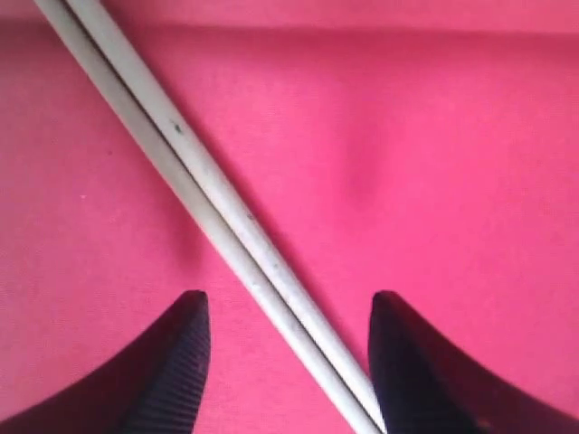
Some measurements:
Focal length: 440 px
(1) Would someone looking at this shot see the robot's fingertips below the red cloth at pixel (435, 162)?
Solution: Yes.
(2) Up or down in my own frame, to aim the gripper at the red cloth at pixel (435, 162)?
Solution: Move the gripper up.
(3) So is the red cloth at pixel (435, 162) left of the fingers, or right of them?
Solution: Pretty sure it's right.
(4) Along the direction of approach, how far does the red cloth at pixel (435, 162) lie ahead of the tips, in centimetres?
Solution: Looks like 2.5cm.
